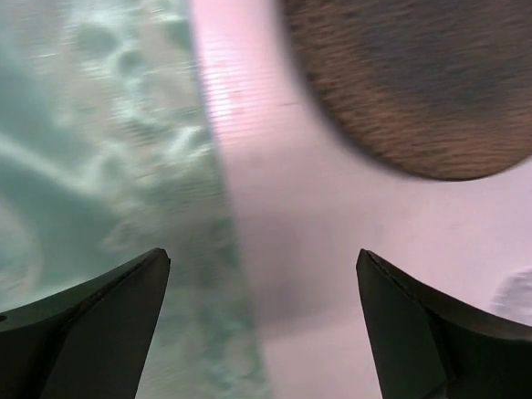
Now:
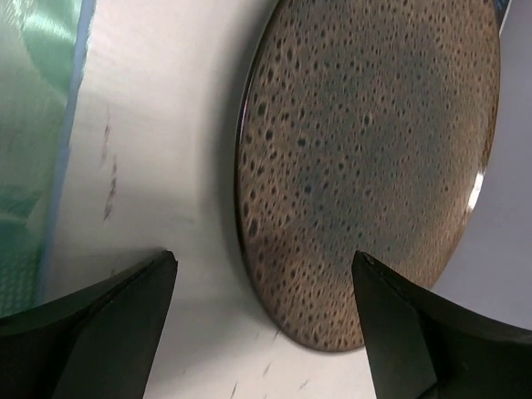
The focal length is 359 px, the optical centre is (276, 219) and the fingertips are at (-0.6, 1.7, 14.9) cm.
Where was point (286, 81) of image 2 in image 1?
out of view
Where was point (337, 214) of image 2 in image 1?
[421, 59]
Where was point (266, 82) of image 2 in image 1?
out of view
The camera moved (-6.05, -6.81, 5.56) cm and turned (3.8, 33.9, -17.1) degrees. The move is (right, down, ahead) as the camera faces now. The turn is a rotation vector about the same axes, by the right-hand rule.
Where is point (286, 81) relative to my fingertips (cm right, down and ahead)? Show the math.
Same point in image 1: out of view, so can't triangulate
Depth ≈ 14.9 cm
Right of the camera = (x - centre x) · depth / focal length = (286 - 276) · 14.9 / 359 = 0.4 cm
Down from the camera = (y - centre y) · depth / focal length = (81 - 219) · 14.9 / 359 = -5.7 cm
From the fingertips = (right, down, depth) - fingertips = (0.4, -5.7, 14.9) - (-0.6, 1.7, 14.9) = (1.0, -7.4, 0.0) cm
Between the fingers? no
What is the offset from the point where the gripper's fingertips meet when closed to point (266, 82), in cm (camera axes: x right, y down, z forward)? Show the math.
Same point in image 1: out of view, so can't triangulate
Depth ≈ 14.1 cm
Right of the camera = (x - centre x) · depth / focal length = (266 - 276) · 14.1 / 359 = -0.4 cm
Down from the camera = (y - centre y) · depth / focal length = (82 - 219) · 14.1 / 359 = -5.4 cm
From the fingertips = (right, down, depth) - fingertips = (-0.4, -5.4, 14.1) - (-0.6, 1.7, 14.9) = (0.2, -7.1, -0.8) cm
Between the fingers? no
